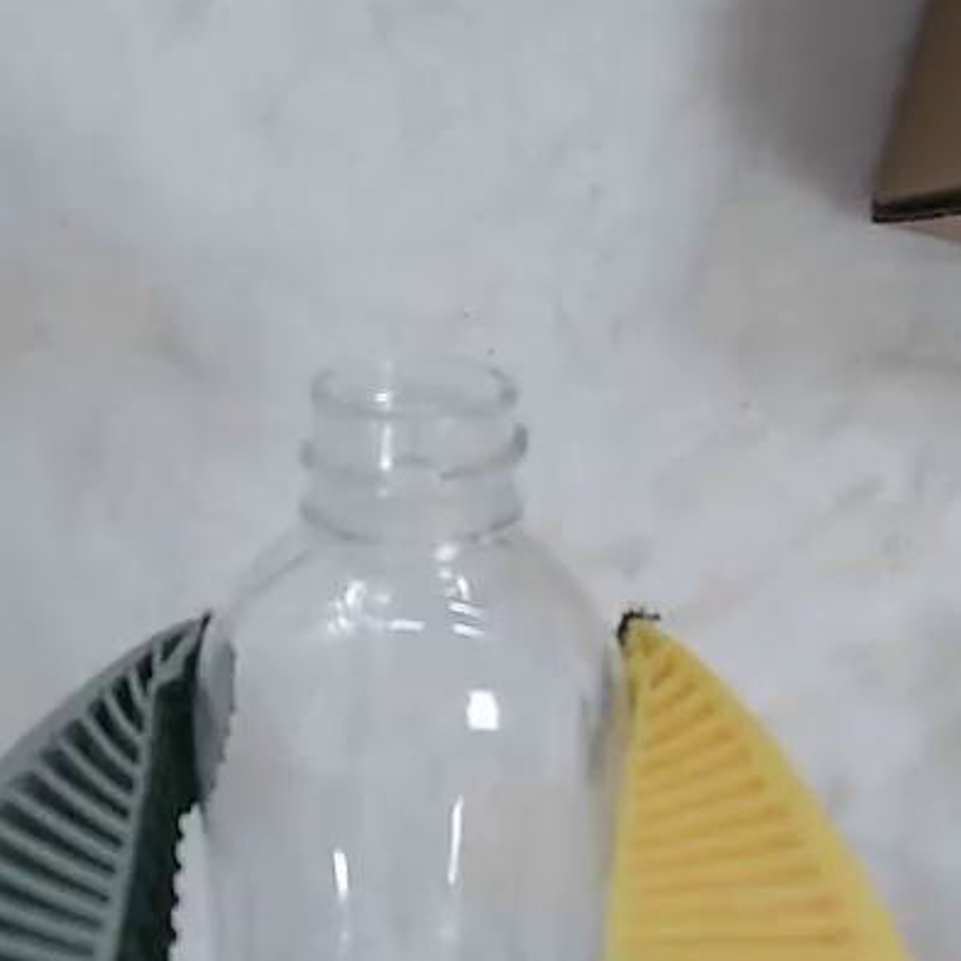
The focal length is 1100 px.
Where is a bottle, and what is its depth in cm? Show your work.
Position in the image: (360, 725)
Edges: (196, 714), (614, 714)
Size in pixels = 614 − 196 = 418 px
Real size ≈ 4.3 cm
Distance = focal length × real size ÷ size in pixels = 1100 × 4.3 ÷ 418 = 11.3 cm
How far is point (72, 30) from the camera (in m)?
0.181
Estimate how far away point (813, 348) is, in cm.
18.6
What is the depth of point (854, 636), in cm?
19.3
